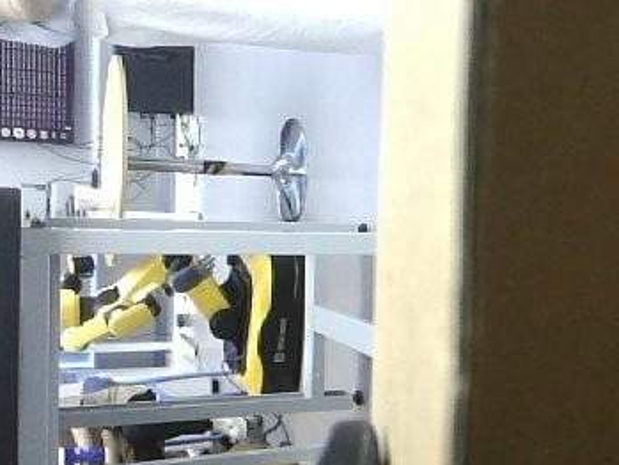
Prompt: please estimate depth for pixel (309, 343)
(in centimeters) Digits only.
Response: 268.9

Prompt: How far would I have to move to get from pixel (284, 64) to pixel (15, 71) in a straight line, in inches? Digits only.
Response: 86.0

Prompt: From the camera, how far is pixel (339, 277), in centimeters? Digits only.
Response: 274.0

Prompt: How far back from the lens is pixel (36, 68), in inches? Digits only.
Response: 199.5

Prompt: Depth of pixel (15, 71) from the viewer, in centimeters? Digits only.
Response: 503.8

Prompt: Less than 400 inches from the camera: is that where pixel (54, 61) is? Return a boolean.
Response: True

